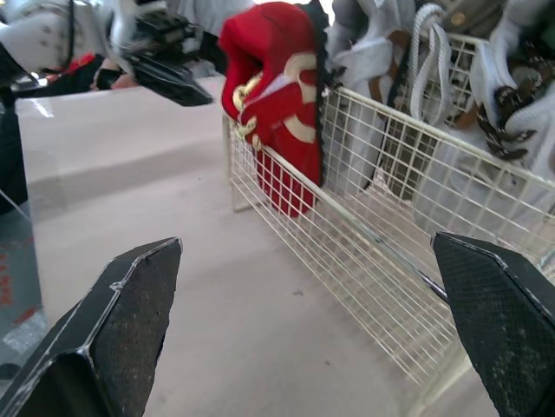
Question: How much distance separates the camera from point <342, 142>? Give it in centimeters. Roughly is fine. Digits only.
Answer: 27

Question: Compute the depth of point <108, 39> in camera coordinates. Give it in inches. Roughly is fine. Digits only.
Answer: 12

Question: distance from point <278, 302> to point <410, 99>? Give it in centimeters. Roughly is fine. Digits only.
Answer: 19

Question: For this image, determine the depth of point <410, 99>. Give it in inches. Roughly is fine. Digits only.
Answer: 10

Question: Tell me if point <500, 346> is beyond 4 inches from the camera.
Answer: No.

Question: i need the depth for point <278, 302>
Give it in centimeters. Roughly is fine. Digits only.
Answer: 27

